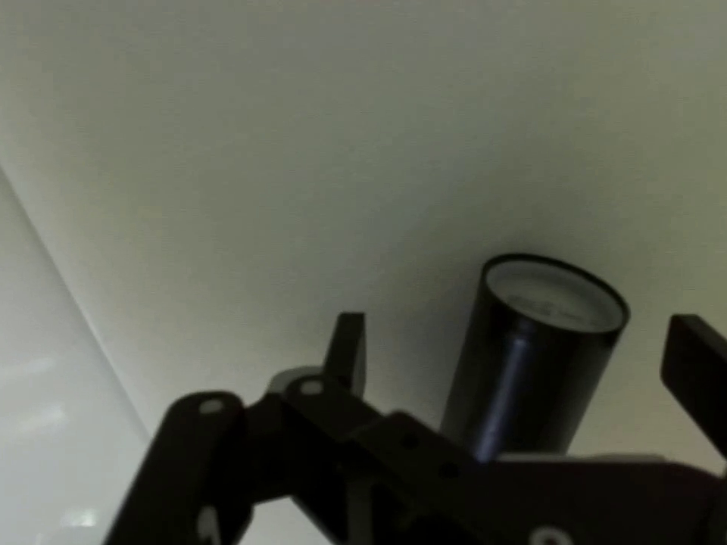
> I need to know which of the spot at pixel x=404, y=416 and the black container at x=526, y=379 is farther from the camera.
The black container at x=526, y=379
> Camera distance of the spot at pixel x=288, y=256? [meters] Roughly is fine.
0.15 m
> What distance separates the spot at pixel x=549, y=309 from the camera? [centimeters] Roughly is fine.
14 cm
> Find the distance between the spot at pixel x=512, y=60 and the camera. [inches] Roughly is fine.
5 in
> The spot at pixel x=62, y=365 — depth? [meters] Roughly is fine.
0.16 m
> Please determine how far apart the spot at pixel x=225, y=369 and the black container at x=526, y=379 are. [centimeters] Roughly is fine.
9 cm
